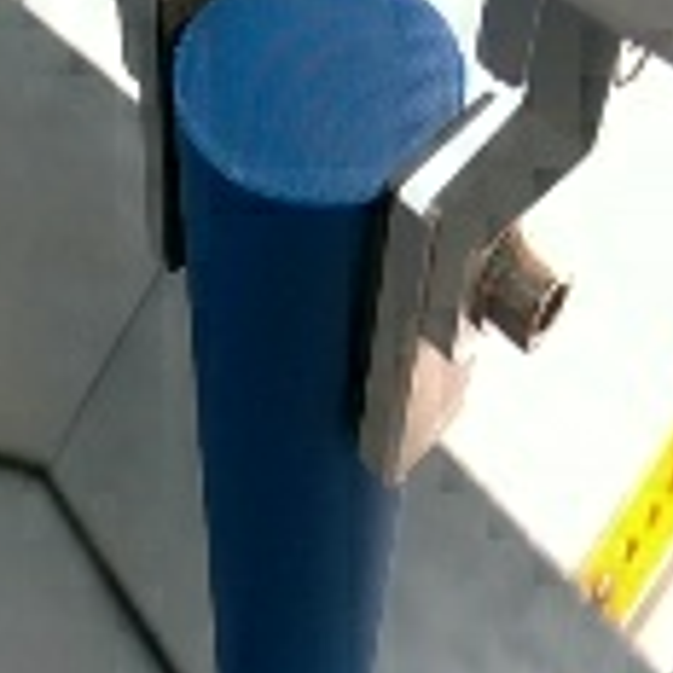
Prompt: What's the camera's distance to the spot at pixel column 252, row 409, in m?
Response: 0.136 m.

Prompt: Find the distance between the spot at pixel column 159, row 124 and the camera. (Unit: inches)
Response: 5.3 in.

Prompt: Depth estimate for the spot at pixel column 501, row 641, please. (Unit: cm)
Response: 48.0 cm.

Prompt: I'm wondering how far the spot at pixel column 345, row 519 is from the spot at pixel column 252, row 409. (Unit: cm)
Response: 2.6 cm.

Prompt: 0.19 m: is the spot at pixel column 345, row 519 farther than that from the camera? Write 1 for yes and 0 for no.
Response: 0

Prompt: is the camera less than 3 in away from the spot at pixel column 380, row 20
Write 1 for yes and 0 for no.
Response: 0

